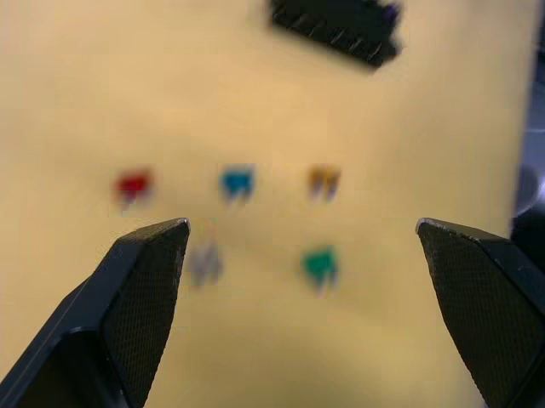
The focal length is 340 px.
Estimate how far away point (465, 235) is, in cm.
7.9
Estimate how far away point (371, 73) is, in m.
0.259
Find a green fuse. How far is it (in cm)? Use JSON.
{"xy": [320, 268], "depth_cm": 18.3}
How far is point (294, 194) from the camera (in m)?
0.203
